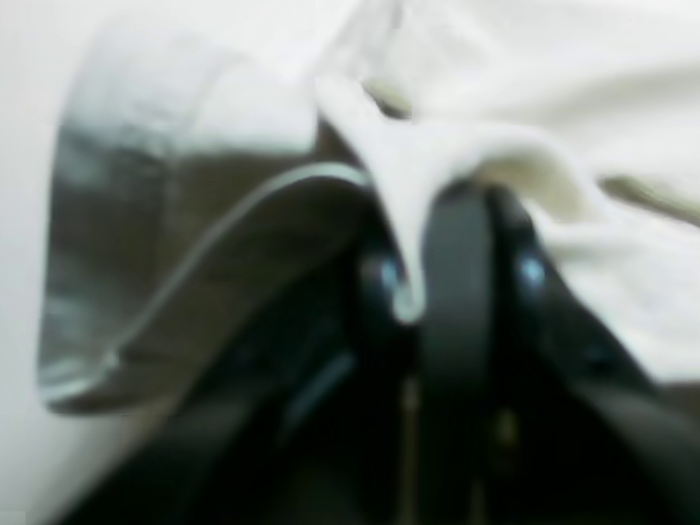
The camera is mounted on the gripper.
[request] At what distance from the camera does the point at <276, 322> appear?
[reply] The camera is 9.5 centimetres from the point at <276, 322>.
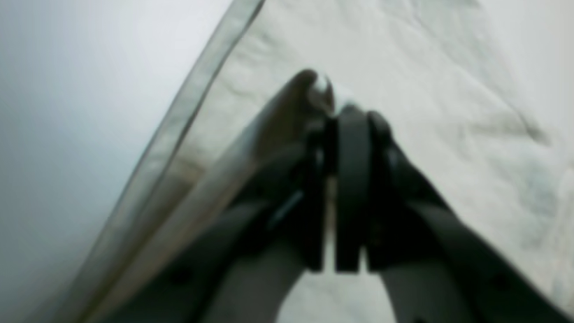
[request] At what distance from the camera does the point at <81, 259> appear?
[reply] The camera is 16.7 centimetres from the point at <81, 259>.
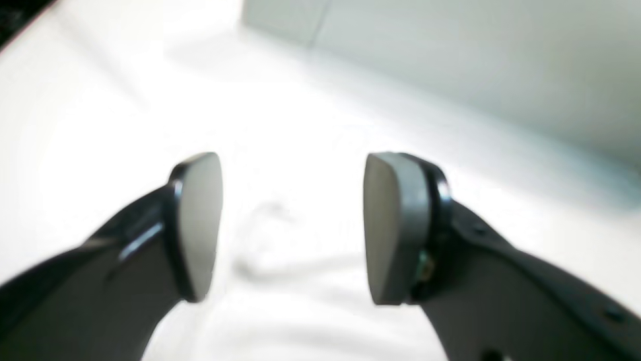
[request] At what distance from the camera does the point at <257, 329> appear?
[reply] The camera is 29.6 centimetres from the point at <257, 329>.
